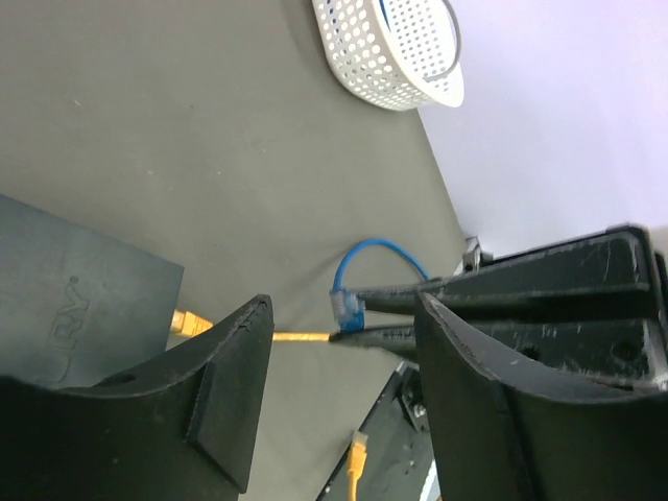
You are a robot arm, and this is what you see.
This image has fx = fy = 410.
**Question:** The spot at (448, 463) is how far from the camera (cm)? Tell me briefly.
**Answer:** 10.0cm or so.

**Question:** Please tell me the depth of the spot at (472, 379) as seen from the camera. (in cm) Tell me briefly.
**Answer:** Maybe 8.0cm.

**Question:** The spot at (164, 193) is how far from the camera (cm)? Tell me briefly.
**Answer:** Depth: 26.3cm.

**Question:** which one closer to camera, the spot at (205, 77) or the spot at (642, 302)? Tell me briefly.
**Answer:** The spot at (642, 302).

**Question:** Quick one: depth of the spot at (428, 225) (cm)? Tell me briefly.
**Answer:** Roughly 59.0cm from the viewpoint.

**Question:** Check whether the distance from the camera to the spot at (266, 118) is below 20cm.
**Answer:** nope

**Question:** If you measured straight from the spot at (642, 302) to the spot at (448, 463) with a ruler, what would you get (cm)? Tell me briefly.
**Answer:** It's about 10.7cm.

